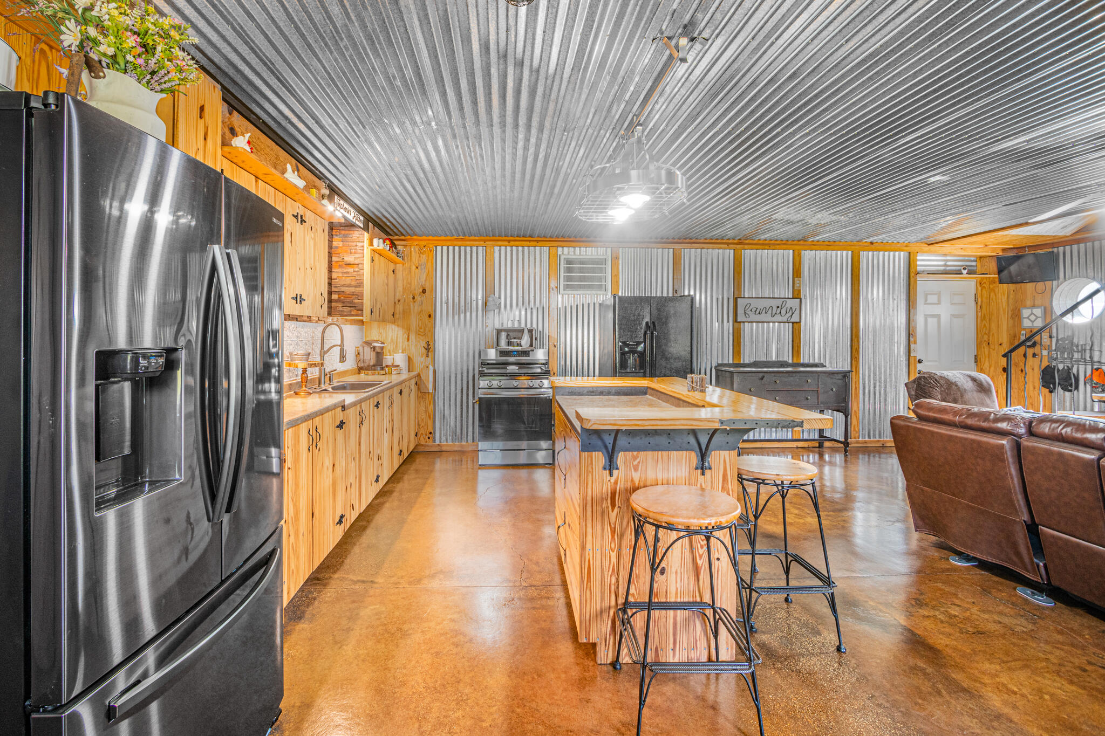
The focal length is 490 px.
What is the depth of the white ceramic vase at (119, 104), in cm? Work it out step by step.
Edge pixels: (82, 82), (164, 123)
True span ≈ 24.8 cm
Span in pixels = √((164 − 82)² + (123 − 82)²) = 92 px
Distance from the camera = focal length × true span / span in pixels = 490 × 24.8 / 92 = 132.1 cm
